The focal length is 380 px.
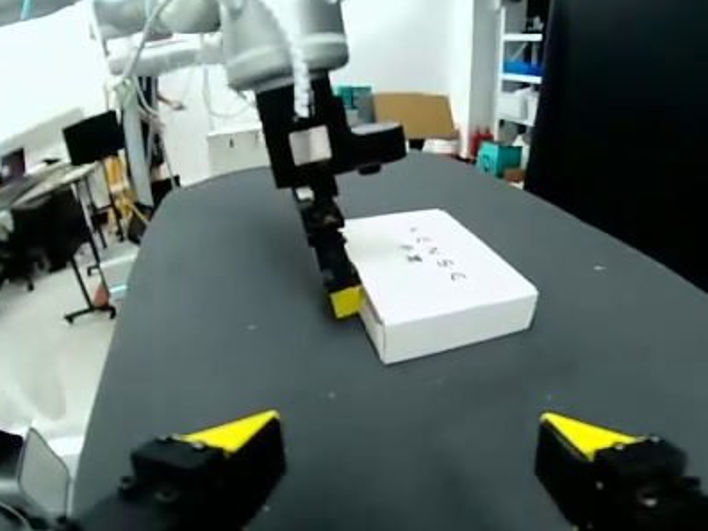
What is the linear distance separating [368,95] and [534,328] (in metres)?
1.439

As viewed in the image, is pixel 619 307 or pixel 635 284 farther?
pixel 635 284

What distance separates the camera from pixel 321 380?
27.9 centimetres

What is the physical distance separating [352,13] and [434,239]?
335.2 cm

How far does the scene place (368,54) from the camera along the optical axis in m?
3.089

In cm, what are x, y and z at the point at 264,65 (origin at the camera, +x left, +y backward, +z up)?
(6.5, -22.5, 13.6)

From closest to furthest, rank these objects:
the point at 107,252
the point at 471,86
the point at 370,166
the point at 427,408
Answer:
the point at 427,408 < the point at 370,166 < the point at 107,252 < the point at 471,86

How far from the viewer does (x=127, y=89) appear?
144.5 cm

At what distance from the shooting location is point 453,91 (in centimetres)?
346.2

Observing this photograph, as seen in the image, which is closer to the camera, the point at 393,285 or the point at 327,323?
the point at 393,285

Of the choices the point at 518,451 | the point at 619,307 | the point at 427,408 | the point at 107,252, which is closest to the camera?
the point at 518,451

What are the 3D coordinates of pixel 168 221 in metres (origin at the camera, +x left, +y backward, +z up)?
(0.338, -0.616, 0.080)

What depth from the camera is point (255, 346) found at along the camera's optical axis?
318 millimetres

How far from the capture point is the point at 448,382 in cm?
26.8

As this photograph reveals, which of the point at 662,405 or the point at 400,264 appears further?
the point at 400,264

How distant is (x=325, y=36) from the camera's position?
0.230m

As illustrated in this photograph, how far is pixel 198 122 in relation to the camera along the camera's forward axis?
9.610 ft

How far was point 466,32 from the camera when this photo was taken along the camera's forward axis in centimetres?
304.2

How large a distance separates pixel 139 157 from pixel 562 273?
78.38 inches

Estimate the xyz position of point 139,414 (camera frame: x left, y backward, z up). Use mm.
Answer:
(175, -247, -115)

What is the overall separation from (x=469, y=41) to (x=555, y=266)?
352.3 cm

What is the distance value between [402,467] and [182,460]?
0.175 meters

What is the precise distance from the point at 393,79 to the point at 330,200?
349.9 cm
